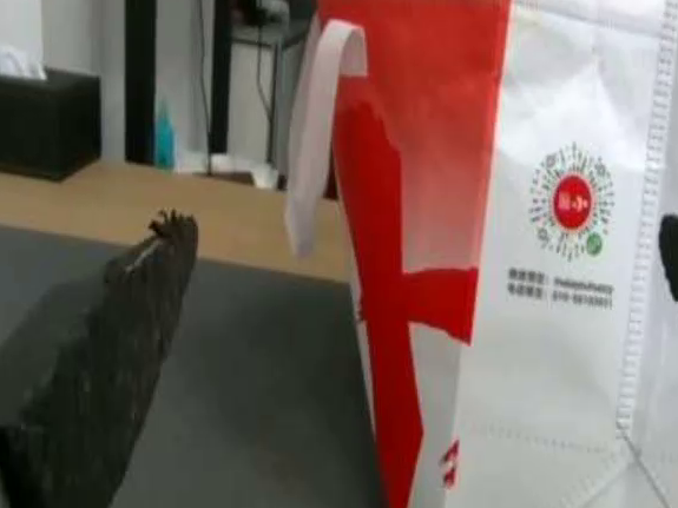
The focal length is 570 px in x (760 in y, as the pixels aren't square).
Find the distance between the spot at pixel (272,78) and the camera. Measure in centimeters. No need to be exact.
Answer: about 209 centimeters
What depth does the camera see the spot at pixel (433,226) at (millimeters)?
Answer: about 306 millimeters
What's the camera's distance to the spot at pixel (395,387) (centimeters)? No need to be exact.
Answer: about 35 centimeters
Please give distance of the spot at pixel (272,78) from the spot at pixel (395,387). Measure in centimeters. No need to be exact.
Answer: about 184 centimeters
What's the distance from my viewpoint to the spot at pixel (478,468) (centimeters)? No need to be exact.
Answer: about 32 centimeters
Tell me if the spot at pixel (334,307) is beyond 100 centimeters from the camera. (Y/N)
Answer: N
